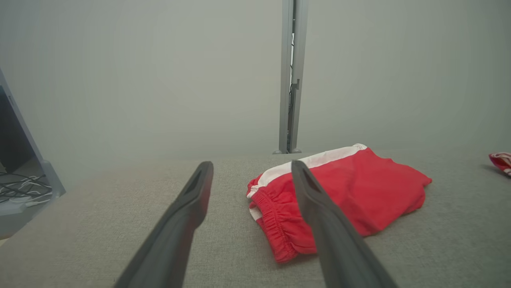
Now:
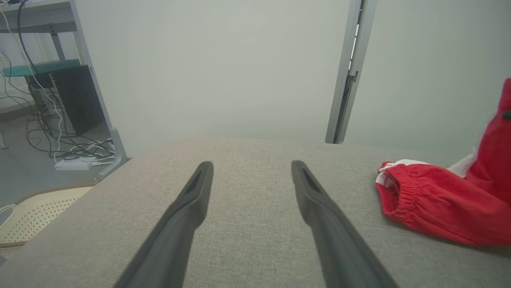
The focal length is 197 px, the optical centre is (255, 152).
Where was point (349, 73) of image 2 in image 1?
[292, 82]
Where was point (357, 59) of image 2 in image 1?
[297, 67]
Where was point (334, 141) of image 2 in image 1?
[288, 150]
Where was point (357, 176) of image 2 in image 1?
hidden
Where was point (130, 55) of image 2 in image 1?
[52, 78]
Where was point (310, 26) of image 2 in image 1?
[247, 37]
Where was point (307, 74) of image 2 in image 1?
[251, 85]
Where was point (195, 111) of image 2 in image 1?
[137, 134]
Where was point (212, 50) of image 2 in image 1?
[147, 67]
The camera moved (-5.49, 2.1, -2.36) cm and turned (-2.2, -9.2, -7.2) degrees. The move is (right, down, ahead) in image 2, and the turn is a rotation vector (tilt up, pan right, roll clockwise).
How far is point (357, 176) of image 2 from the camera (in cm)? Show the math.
Match in image 1: hidden, so can't triangulate
Estimated depth ≈ 32.5 cm
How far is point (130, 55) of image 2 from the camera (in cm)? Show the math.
Match in image 1: (52, 78)
Lens distortion: too large to triangulate
Estimated depth ≈ 69.4 cm
